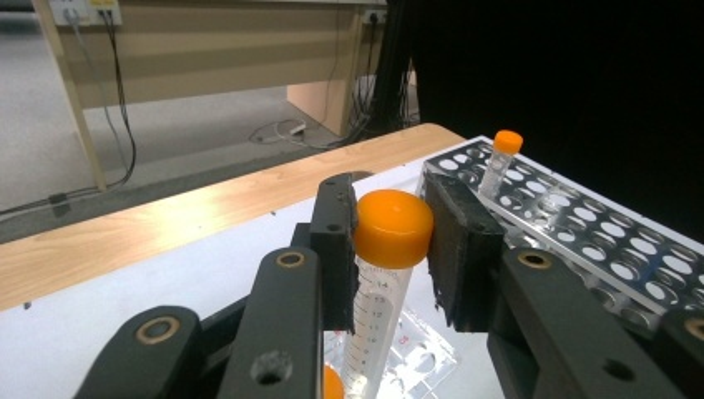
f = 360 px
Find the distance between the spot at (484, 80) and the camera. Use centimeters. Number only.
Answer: 123.5
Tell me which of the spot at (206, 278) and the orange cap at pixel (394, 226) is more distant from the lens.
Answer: spot at (206, 278)
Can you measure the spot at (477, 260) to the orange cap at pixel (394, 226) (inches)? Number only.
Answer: 0.9
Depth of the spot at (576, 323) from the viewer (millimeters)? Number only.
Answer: 54
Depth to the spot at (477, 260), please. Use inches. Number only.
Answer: 3.0
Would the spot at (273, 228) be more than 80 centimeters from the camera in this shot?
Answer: No
